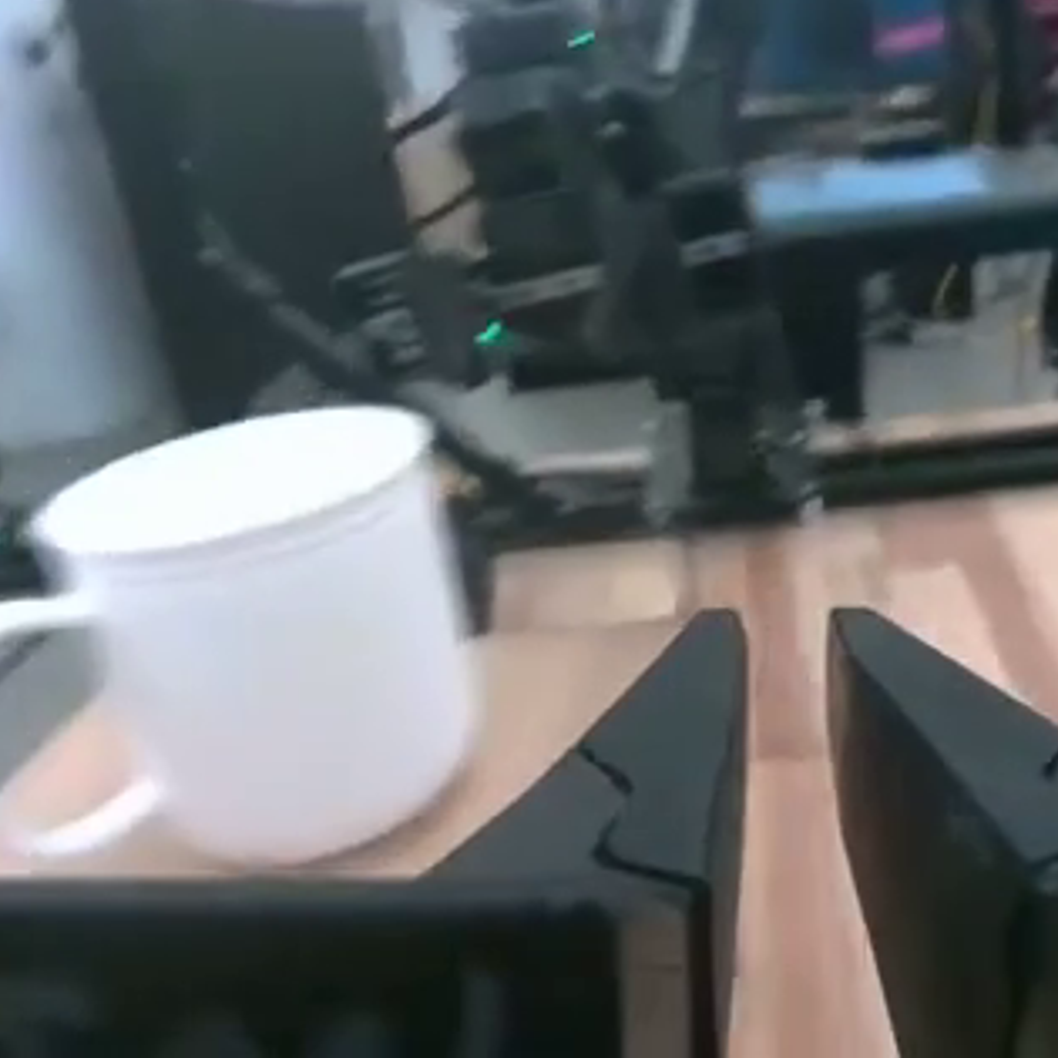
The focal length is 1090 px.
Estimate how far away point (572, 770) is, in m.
0.071
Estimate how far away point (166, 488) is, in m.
0.270
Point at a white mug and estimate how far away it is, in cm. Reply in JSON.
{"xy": [246, 549], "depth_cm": 22.6}
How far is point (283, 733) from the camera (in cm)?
24.2
